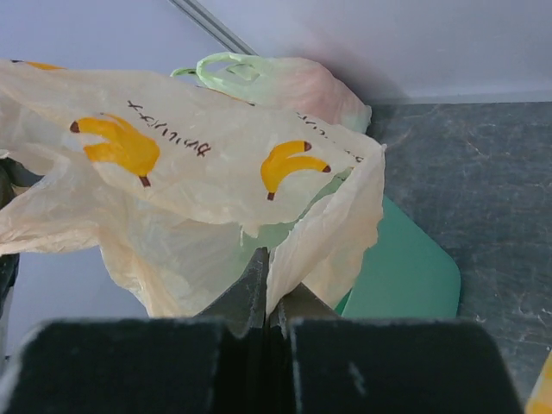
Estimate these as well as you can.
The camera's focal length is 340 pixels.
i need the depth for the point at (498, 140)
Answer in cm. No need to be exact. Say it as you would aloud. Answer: Fifty-two centimetres.
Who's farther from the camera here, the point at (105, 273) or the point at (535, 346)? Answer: The point at (105, 273).
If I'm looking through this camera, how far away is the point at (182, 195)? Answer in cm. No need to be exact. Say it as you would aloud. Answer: Eighteen centimetres.
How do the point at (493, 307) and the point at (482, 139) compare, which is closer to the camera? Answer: The point at (493, 307).
